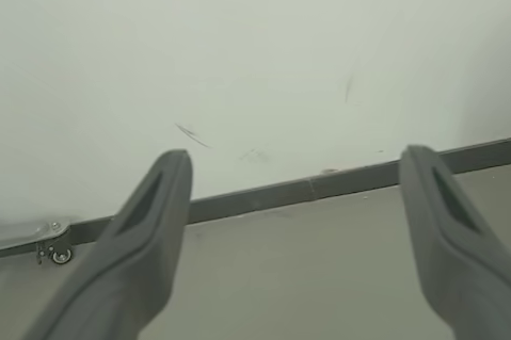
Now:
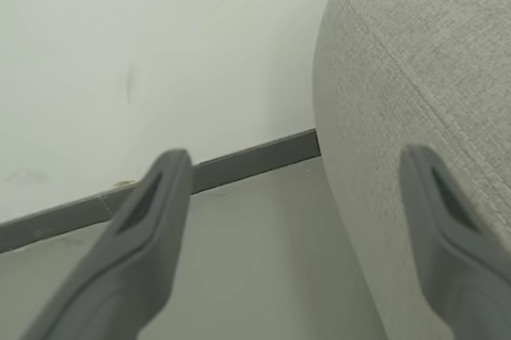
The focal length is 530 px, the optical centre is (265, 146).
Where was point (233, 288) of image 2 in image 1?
hidden
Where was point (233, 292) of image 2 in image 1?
hidden
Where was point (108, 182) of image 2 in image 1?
[318, 168]
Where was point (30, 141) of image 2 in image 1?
[264, 128]
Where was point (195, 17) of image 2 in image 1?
[415, 35]
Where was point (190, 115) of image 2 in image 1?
[396, 118]
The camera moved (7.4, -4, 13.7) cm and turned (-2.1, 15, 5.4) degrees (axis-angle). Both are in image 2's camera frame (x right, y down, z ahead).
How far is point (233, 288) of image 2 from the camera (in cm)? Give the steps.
Same point in image 1: hidden, so can't triangulate
Estimated depth ≈ 60.1 cm
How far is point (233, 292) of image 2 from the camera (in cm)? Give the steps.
Same point in image 1: hidden, so can't triangulate
Estimated depth ≈ 59.7 cm
